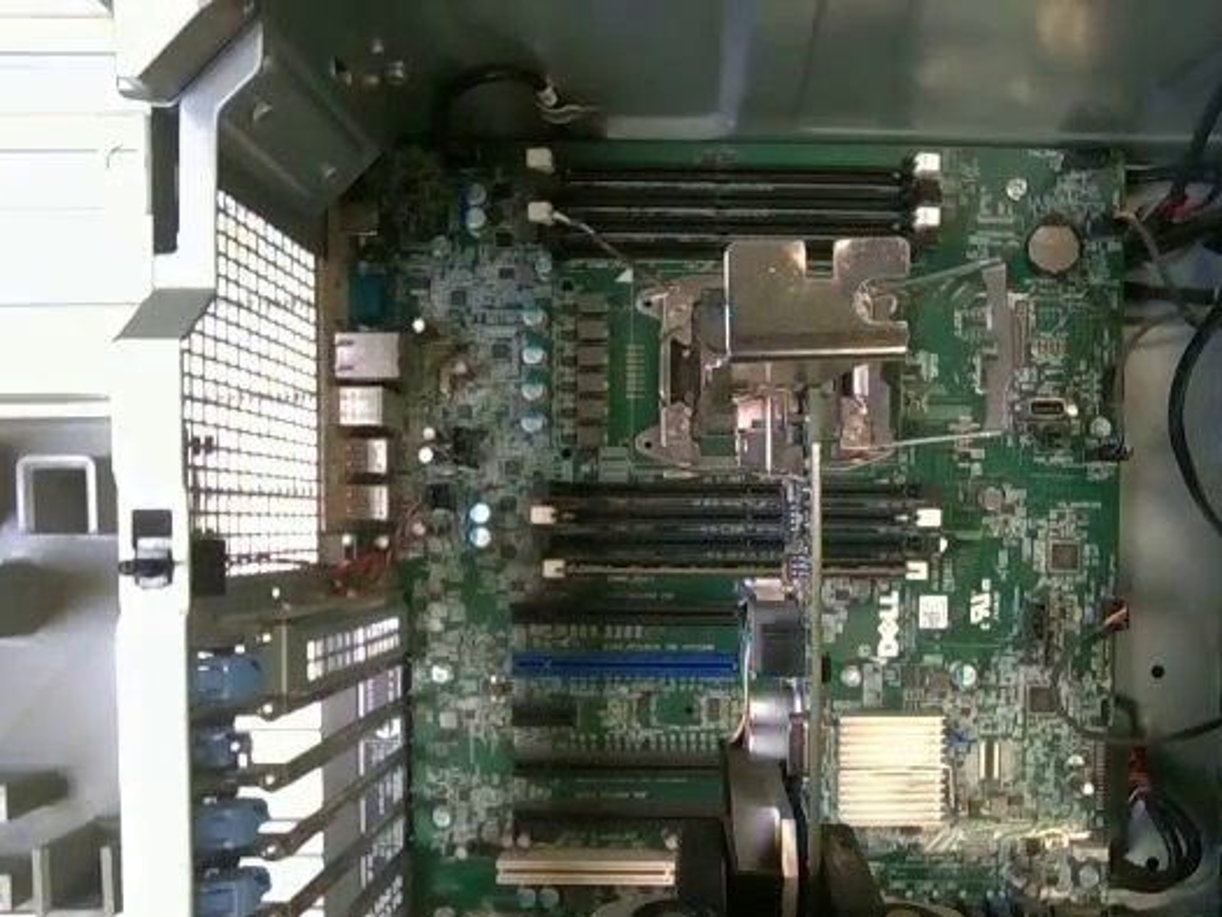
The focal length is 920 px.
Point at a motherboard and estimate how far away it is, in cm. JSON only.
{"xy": [718, 529], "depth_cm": 36.1}
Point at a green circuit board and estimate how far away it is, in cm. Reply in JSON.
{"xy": [946, 650], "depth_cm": 36.5}
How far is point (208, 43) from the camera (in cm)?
22.0
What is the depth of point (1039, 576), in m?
0.363
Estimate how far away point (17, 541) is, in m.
0.379
